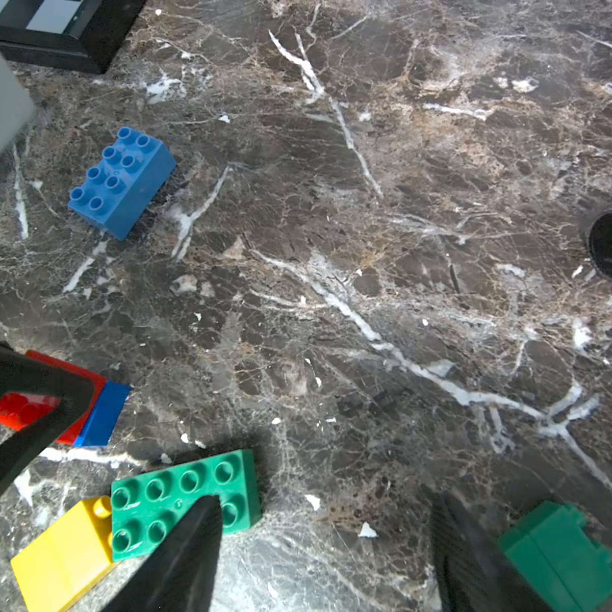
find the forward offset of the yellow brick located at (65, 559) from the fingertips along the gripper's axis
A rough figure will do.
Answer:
32 millimeters
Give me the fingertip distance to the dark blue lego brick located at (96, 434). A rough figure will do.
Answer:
139 millimeters
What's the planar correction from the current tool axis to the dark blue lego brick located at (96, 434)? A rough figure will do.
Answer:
115 millimeters to the left and 41 millimeters down
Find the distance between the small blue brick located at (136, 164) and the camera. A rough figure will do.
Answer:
216 millimeters
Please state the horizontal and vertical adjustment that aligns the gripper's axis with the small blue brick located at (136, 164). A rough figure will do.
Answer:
117 millimeters to the left and 70 millimeters up
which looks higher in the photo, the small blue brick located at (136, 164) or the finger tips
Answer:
the small blue brick located at (136, 164)
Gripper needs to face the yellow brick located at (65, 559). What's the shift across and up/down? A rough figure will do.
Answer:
120 millimeters to the left and 79 millimeters down
